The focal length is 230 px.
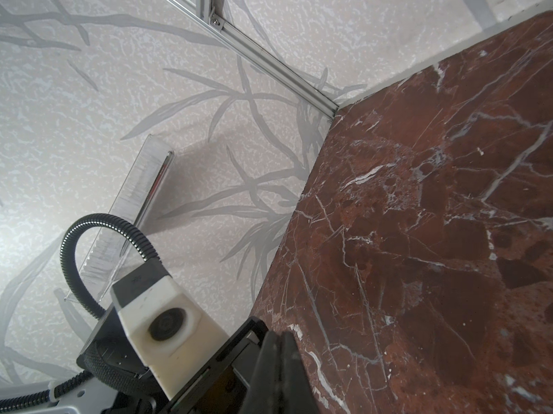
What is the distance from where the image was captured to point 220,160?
635 mm

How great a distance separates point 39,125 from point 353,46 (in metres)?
0.69

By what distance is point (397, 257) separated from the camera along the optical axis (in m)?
0.29

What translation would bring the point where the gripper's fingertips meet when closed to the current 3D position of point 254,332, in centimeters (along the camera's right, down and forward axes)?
(-1.6, 4.2, 9.0)

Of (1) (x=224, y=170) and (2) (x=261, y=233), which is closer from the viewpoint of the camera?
(1) (x=224, y=170)

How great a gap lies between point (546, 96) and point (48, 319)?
935 millimetres

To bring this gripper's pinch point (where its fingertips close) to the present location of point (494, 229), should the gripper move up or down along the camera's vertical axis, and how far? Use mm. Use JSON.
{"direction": "up", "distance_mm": 32}

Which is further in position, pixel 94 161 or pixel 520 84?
pixel 94 161

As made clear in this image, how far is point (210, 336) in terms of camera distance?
0.531ft

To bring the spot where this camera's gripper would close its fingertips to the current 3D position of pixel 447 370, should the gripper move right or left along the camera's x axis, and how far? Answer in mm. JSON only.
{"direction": "right", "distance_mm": 152}

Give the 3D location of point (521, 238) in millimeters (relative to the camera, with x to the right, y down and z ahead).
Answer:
(207, 25, 197)

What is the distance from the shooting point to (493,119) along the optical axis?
256 mm

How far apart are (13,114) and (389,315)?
30.81 inches

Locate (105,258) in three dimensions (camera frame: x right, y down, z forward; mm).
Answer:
(-373, 105, 509)

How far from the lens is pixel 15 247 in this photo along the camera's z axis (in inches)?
20.40

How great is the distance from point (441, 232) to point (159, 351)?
0.28 meters

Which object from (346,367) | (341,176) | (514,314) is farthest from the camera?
(341,176)

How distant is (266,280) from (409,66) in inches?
21.28

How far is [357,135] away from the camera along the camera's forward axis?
494 millimetres

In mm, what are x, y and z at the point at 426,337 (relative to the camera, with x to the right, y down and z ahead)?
(149, 121, 230)

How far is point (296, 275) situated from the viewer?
487 mm

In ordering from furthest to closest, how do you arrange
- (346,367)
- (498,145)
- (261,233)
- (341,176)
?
(261,233) → (341,176) → (346,367) → (498,145)

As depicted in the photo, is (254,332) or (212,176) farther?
(212,176)

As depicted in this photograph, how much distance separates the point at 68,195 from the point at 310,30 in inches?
25.11

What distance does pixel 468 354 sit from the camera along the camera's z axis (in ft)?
0.65

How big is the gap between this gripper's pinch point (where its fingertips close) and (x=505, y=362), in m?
0.20

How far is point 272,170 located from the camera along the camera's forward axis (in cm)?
68.1
